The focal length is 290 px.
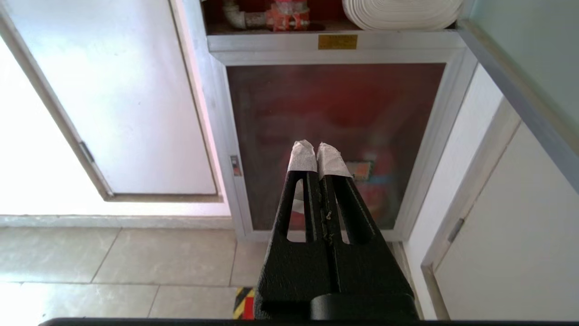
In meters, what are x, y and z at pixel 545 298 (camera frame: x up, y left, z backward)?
(-0.258, -0.480, -0.561)

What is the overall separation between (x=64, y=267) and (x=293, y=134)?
1.267 m

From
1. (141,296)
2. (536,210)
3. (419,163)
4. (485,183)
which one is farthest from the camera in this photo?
(141,296)

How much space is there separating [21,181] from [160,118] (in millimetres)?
807

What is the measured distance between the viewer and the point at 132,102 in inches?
42.03

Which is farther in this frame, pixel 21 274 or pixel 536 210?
pixel 21 274

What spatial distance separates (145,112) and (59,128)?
0.352m

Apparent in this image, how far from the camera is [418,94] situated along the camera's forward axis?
0.772 metres

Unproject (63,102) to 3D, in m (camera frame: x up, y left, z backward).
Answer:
(0.227, 0.851, -1.078)

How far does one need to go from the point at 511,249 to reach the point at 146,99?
1.172m

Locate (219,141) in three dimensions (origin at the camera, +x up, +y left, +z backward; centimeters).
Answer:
(6.6, 22.4, -89.7)

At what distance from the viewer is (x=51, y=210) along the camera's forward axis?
1.460m

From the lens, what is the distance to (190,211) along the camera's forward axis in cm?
141.8

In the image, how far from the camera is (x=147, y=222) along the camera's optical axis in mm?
1464

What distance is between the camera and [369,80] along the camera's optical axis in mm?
754

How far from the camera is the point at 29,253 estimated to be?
1.388 m

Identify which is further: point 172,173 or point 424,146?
point 172,173

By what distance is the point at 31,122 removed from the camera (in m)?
1.107

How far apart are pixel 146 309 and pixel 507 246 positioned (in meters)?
1.257

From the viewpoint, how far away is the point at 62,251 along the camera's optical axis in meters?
1.386

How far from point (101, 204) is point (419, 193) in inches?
56.14

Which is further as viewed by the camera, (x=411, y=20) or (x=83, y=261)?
(x=83, y=261)

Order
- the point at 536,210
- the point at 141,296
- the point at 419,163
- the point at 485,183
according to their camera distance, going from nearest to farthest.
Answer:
the point at 536,210
the point at 485,183
the point at 419,163
the point at 141,296
